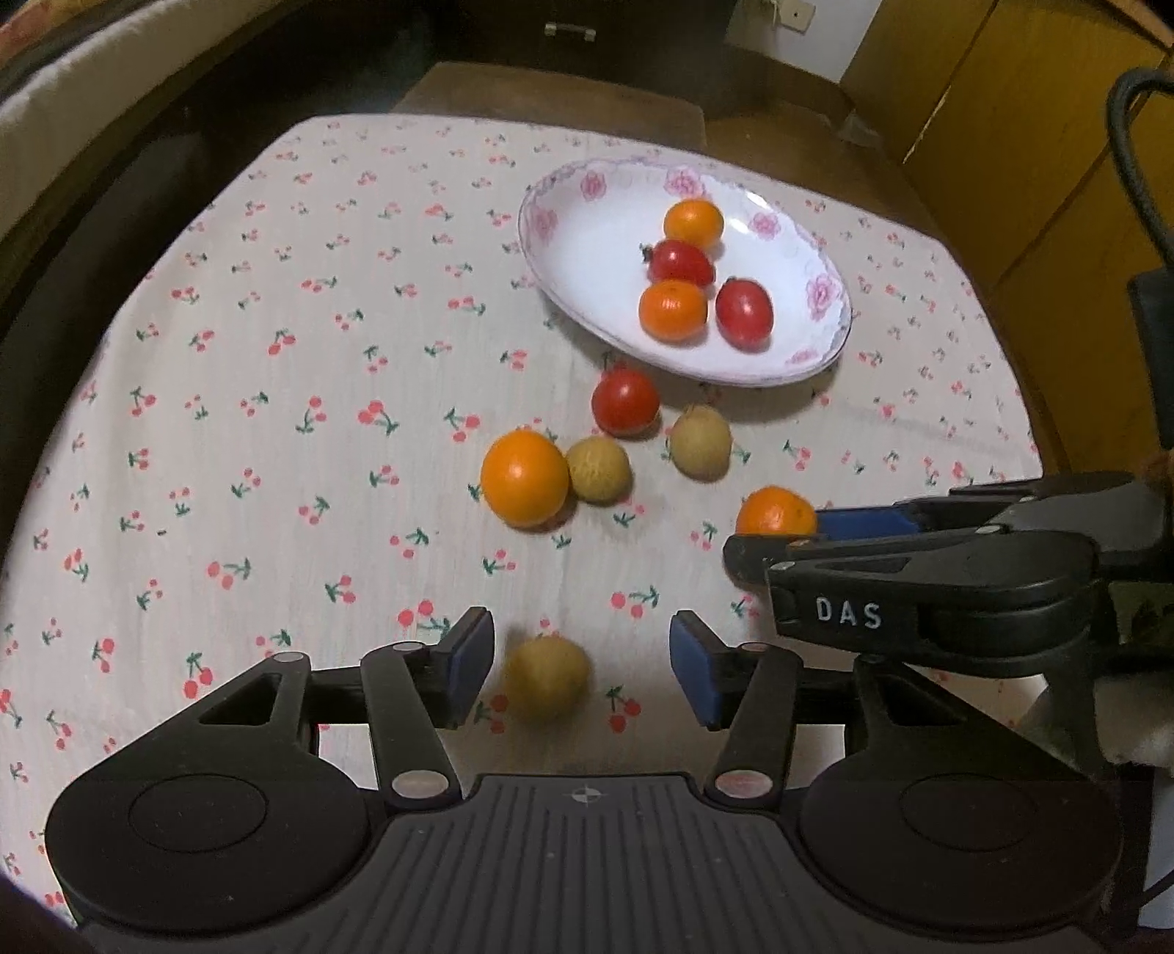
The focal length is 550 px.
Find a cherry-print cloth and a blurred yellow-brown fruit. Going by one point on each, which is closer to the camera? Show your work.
Cherry-print cloth: pixel (294, 368), depth ≈ 22.4 cm
Blurred yellow-brown fruit: pixel (547, 677), depth ≈ 17.1 cm
Depths: 17.1 < 22.4
Answer: blurred yellow-brown fruit
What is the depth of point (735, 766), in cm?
6.5
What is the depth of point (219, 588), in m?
0.176
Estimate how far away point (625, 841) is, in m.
0.052
